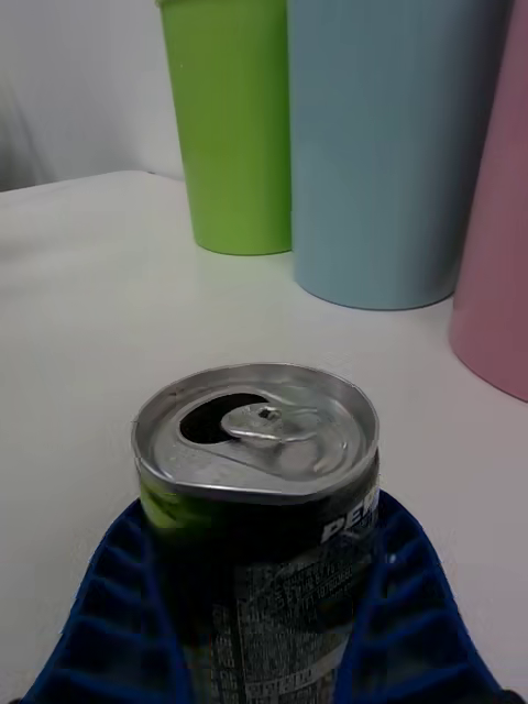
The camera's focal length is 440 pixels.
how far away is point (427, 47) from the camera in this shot Close to 24.5 cm.
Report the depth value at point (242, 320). Depth: 34.3 cm.
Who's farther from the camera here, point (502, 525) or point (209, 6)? Point (209, 6) is the more distant one.
